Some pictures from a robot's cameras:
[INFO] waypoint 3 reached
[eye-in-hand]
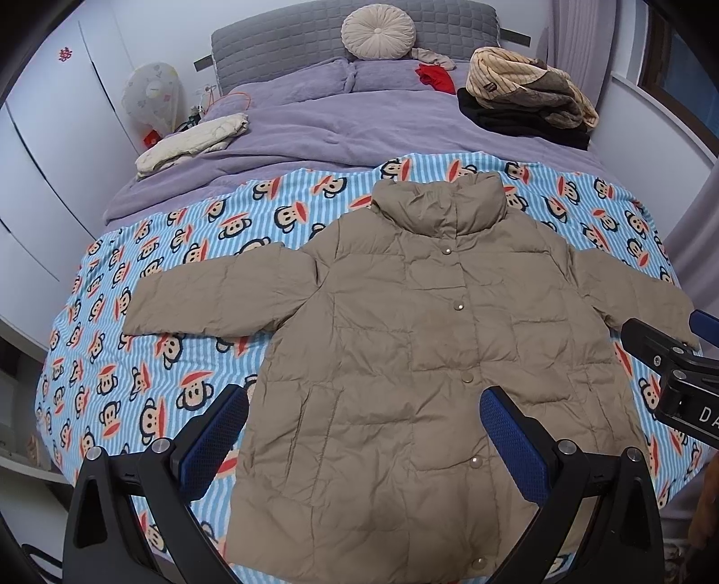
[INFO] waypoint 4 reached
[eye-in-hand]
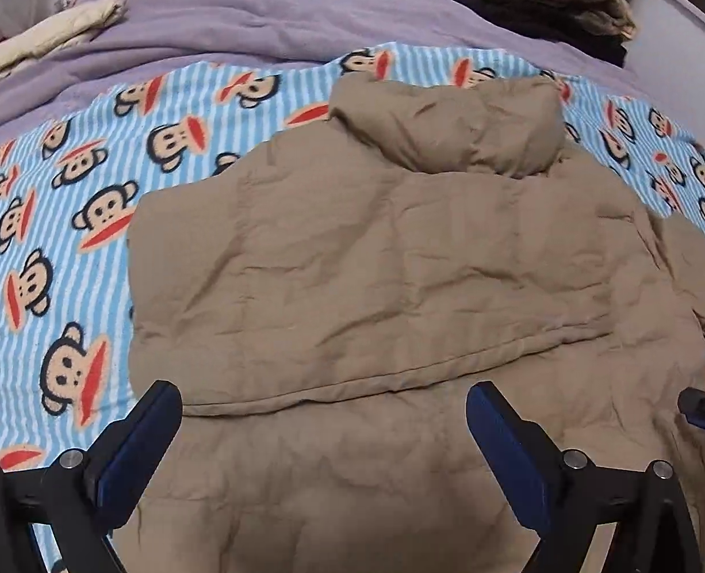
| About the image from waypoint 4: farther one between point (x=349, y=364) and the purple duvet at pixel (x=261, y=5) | the purple duvet at pixel (x=261, y=5) |
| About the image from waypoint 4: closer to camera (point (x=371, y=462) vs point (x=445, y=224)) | point (x=371, y=462) |
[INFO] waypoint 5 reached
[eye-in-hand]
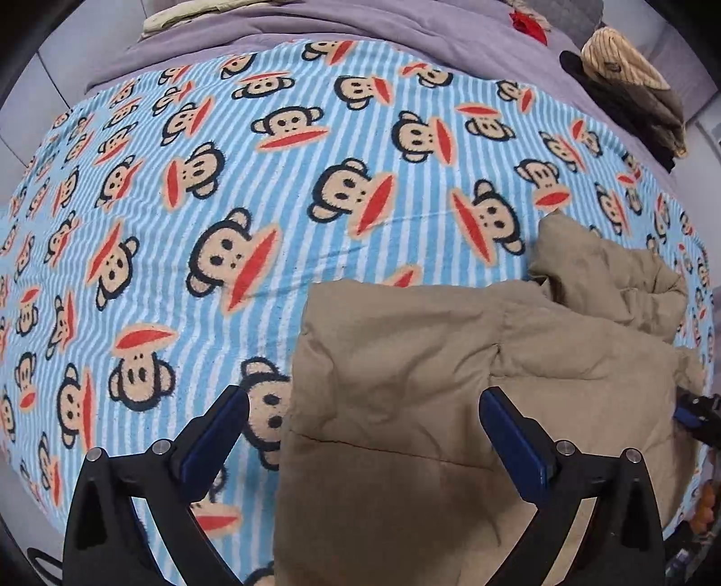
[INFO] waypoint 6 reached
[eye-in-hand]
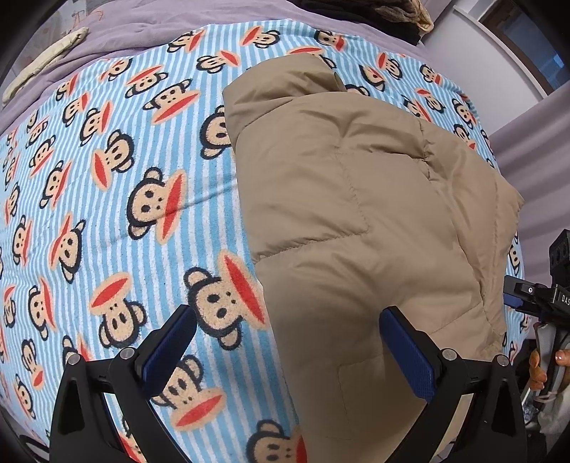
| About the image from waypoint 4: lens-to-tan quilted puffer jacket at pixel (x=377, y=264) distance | 22.5 centimetres |
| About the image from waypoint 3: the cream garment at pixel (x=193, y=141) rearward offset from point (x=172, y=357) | 28.2 centimetres |
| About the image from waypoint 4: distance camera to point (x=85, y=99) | 37.1 centimetres |
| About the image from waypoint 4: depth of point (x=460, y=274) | 22.8 centimetres |
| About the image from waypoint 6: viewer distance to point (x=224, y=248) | 20.7 centimetres |
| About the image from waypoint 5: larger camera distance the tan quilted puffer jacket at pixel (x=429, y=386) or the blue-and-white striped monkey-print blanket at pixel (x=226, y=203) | the blue-and-white striped monkey-print blanket |
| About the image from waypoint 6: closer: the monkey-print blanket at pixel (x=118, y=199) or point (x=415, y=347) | point (x=415, y=347) |
